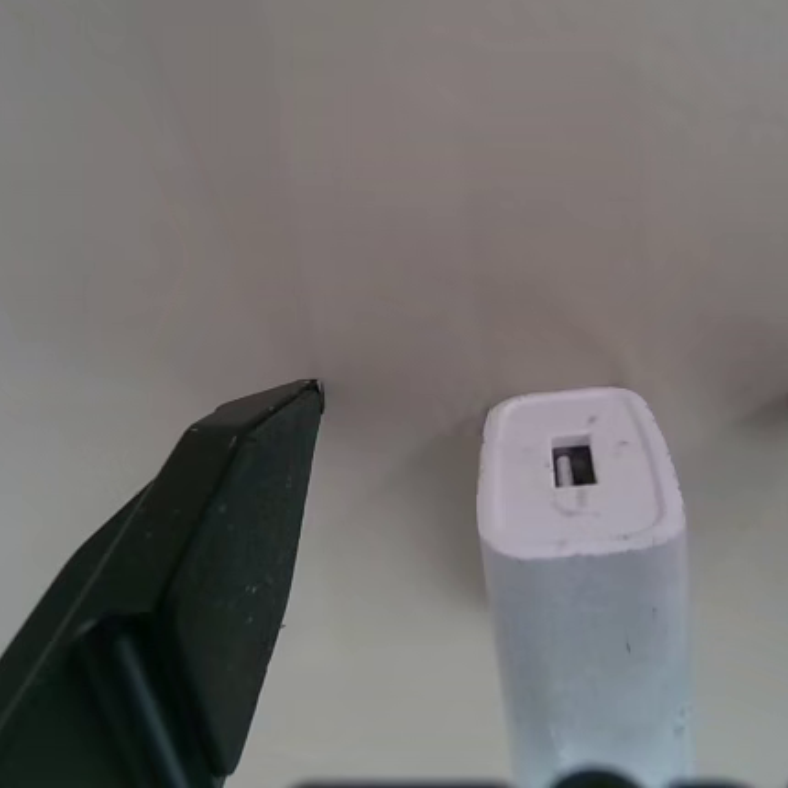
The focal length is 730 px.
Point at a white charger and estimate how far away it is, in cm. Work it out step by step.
Pixel: (580, 541)
Edges: (489, 596), (685, 583)
Apparent size = √((685 − 489)² + (596 − 583)²) = 196 px
Real size ≈ 2.3 cm
Distance from the camera = focal length × real size / apparent size = 730 × 2.3 / 196 = 8.6 cm
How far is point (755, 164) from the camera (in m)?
0.091
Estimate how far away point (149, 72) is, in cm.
8.8
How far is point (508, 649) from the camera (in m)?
0.087
